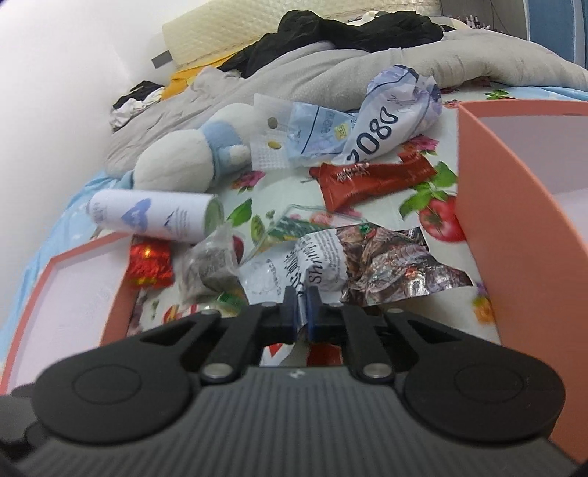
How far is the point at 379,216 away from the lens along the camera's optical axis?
0.273m

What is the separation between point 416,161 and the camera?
0.915ft

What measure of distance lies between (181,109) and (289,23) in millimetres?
486

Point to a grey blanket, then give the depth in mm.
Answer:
[294, 69], 476 mm

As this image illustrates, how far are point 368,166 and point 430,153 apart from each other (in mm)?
113

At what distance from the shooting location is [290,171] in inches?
14.87

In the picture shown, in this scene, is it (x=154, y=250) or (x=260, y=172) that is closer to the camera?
(x=154, y=250)

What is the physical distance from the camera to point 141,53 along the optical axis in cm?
146.4

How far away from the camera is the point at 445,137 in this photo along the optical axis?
0.342 m

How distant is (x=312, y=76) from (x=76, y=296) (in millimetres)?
573

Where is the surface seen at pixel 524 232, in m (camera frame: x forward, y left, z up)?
(0.112, -0.124, -0.003)

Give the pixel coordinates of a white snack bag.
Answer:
[330,267]

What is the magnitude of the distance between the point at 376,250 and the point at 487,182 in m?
0.095

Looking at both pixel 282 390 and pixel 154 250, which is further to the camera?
pixel 154 250

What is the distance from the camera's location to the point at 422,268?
14.4 centimetres

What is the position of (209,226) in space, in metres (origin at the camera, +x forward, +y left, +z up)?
(0.291, 0.099, -0.001)

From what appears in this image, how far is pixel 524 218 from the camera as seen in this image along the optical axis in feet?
0.361

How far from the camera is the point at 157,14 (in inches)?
50.16

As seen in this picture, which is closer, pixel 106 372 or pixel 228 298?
pixel 106 372
